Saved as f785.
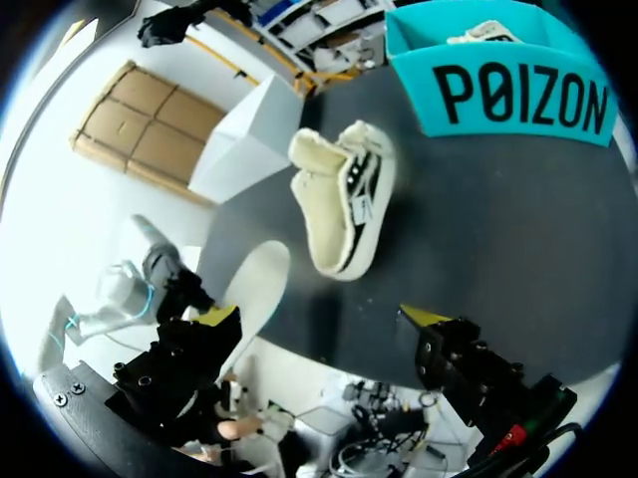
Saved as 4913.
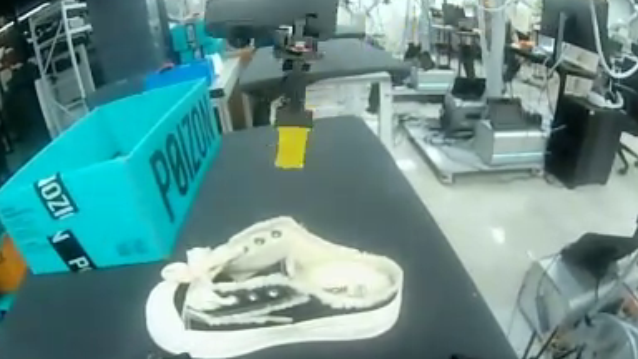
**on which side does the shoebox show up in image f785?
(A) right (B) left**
A

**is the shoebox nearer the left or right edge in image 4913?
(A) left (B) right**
A

